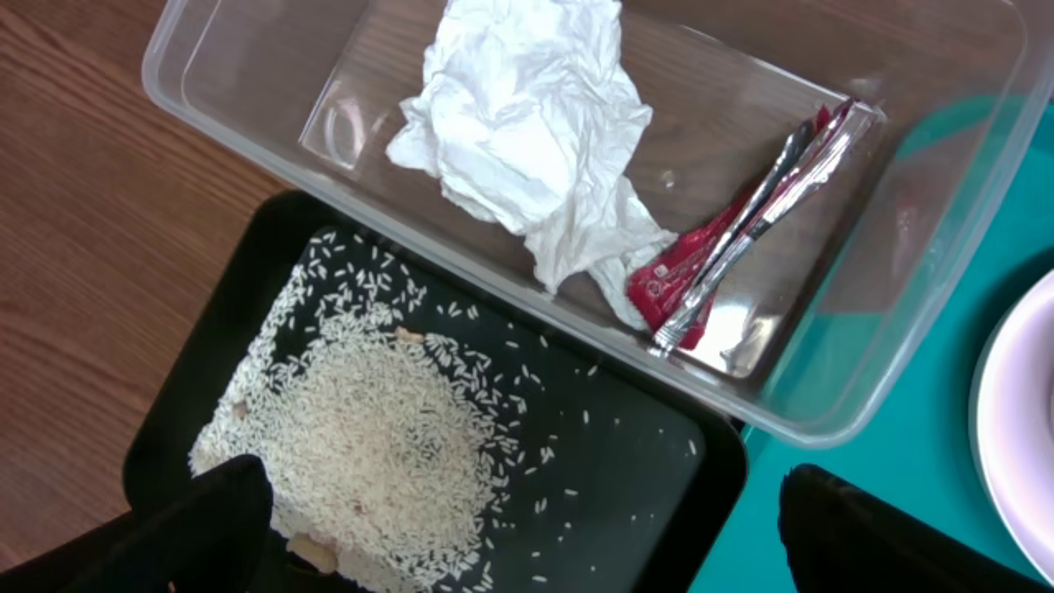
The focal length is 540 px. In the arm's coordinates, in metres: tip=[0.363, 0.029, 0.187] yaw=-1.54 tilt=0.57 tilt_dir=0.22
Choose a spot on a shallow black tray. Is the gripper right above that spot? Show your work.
Shallow black tray: at (641, 478)
Going straight down, the gripper lands at: (568, 397)
Offset right in the picture ≈ 0.038 m
Offset up in the picture ≈ -0.041 m
Picture right, in the arm's axes = (cos(yaw), sin(yaw)) = (cos(-1.54), sin(-1.54)) = (0.031, -1.000)
Picture up, in the arm's axes = (-sin(yaw), cos(yaw)) = (1.000, 0.031)
Move = offset right · picture right + offset up · picture up = 0.038 · (0.031, -1.000) + (-0.041) · (1.000, 0.031) = (-0.040, -0.039) m
Goal = tip + move = (0.363, 0.029) + (-0.040, -0.039) = (0.323, -0.010) m
Length of the move = √((-0.040)² + (-0.039)²) = 0.056 m
Lined up (within 0.02 m)? 0.056 ≥ 0.02, so no
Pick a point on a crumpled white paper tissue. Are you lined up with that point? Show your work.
Crumpled white paper tissue: at (513, 134)
Going straight down, the gripper lands at: (568, 397)
Offset right in the picture ≈ -0.027 m
Offset up in the picture ≈ 0.133 m
Picture right, in the arm's axes = (cos(yaw), sin(yaw)) = (cos(-1.54), sin(-1.54)) = (0.031, -1.000)
Picture up, in the arm's axes = (-sin(yaw), cos(yaw)) = (1.000, 0.031)
Move = offset right · picture right + offset up · picture up = -0.027 · (0.031, -1.000) + 0.133 · (1.000, 0.031) = (0.132, 0.031) m
Goal = tip + move = (0.363, 0.029) + (0.132, 0.031) = (0.495, 0.060) m
Length of the move = √(0.132² + 0.031²) = 0.136 m
Lined up (within 0.02 m)? 0.136 ≥ 0.02, so no
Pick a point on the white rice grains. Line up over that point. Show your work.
White rice grains: at (379, 430)
Going straight down, the gripper lands at: (568, 397)
Offset right in the picture ≈ -0.105 m
Offset up in the picture ≈ -0.020 m
Picture right, in the arm's axes = (cos(yaw), sin(yaw)) = (cos(-1.54), sin(-1.54)) = (0.031, -1.000)
Picture up, in the arm's axes = (-sin(yaw), cos(yaw)) = (1.000, 0.031)
Move = offset right · picture right + offset up · picture up = -0.105 · (0.031, -1.000) + (-0.020) · (1.000, 0.031) = (-0.023, 0.104) m
Goal = tip + move = (0.363, 0.029) + (-0.023, 0.104) = (0.340, 0.133) m
Length of the move = √((-0.023)² + 0.104²) = 0.107 m
Lined up before the move (within 0.02 m)? 0.107 ≥ 0.02, so no
